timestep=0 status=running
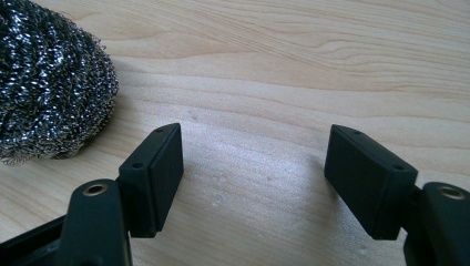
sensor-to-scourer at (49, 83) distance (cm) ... 8.1
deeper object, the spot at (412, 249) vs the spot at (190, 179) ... spot at (190, 179)
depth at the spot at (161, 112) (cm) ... 12.2
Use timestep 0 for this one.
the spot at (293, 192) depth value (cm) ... 10.4
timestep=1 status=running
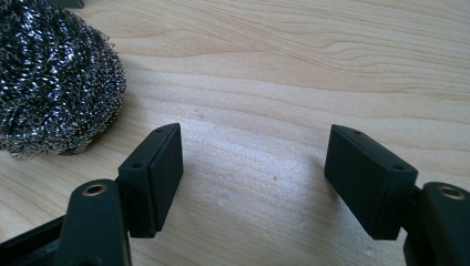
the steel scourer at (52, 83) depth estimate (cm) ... 8.1
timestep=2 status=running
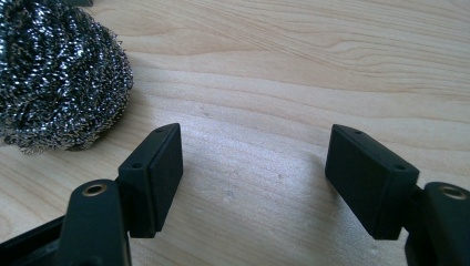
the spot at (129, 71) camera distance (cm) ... 10.8
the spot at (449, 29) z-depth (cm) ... 15.4
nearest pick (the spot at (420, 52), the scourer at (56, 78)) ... scourer at (56, 78)
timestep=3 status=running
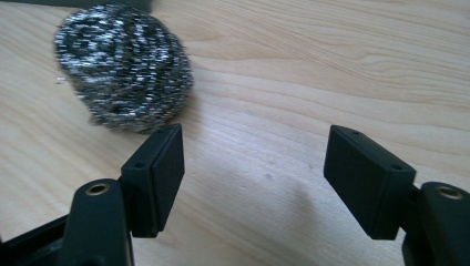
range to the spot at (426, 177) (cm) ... 12.5
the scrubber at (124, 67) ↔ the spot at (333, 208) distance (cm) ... 11.5
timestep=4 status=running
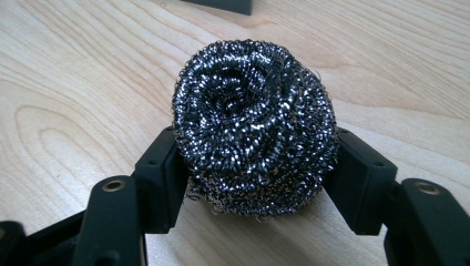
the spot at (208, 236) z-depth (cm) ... 10.2
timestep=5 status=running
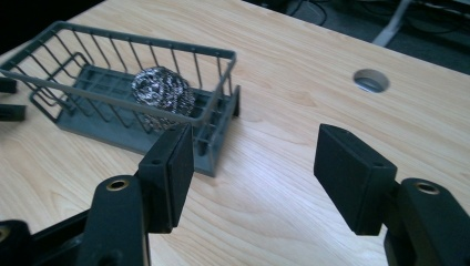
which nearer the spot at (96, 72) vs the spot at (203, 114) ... spot at (203, 114)
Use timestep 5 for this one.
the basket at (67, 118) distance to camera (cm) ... 31.4
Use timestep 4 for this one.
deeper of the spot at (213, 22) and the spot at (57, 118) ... spot at (213, 22)
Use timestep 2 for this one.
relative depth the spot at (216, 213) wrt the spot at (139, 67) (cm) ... -3.7
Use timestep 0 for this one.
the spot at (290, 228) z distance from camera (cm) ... 9.7
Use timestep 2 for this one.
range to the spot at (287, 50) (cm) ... 14.3
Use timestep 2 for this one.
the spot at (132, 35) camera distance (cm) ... 14.9
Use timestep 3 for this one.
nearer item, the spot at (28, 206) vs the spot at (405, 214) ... spot at (405, 214)
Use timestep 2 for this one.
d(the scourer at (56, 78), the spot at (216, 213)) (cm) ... 7.6
